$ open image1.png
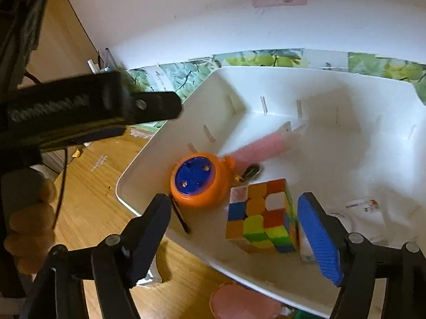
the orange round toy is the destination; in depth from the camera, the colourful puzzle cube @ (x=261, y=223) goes farther
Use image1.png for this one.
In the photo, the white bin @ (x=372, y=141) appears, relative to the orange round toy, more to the right.
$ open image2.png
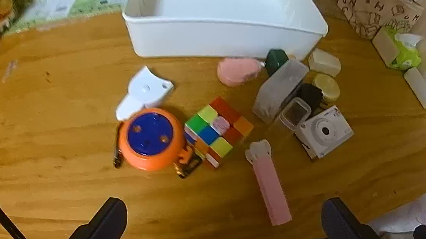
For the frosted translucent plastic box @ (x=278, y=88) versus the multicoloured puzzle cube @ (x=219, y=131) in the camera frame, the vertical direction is up.
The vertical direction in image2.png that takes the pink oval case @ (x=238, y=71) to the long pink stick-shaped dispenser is down.
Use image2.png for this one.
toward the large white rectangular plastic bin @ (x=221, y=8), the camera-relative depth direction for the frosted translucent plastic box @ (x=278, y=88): farther
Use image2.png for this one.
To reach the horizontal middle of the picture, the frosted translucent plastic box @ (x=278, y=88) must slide left.
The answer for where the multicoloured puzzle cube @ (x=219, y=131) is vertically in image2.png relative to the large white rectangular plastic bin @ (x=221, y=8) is down.
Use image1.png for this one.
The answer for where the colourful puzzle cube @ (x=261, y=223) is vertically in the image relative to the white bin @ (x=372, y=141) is down.
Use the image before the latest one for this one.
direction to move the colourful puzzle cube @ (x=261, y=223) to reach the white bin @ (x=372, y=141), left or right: right
